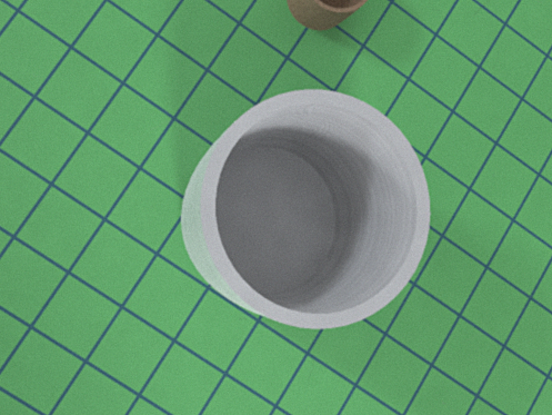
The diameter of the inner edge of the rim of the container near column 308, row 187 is 2.5 inches.
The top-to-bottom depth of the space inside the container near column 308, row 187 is 2.8 inches.
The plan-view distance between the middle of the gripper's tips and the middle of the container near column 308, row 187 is 2.5 inches.
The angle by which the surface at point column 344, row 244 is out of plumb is 4 deg.
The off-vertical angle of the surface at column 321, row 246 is 90 deg.
